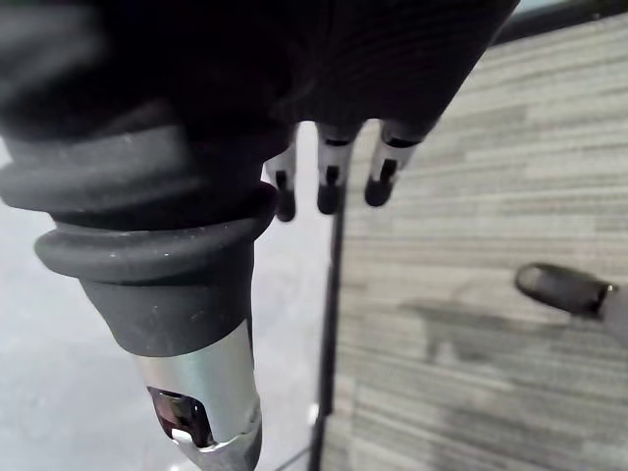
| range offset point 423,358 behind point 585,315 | 5 inches |
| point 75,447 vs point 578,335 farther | Point 578,335 |
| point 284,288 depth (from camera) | 21 inches |
